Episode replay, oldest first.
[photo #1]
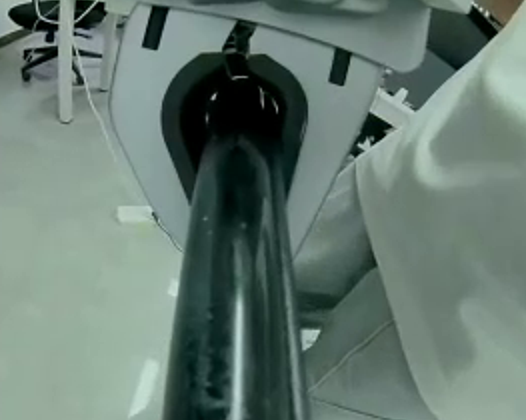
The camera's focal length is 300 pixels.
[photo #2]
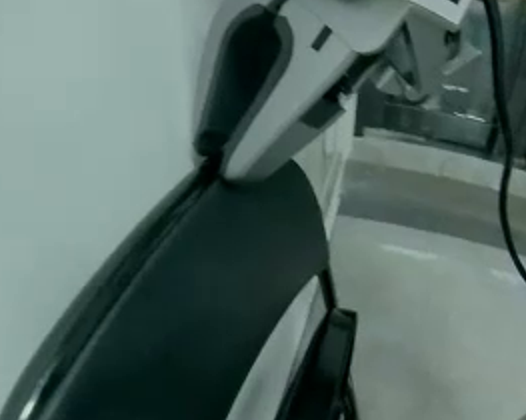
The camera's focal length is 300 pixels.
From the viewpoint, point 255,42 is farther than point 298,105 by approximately 0.1 ft.
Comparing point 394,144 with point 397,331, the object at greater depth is point 394,144.
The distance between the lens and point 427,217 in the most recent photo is 5.0 ft.
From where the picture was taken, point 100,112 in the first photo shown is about 5.5 ft away.
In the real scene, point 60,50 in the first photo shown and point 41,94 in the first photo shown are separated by 1.8 ft, point to point.
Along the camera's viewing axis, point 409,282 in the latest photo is 4.3 ft out.
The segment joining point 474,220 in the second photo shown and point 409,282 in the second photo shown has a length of 1.7 ft.
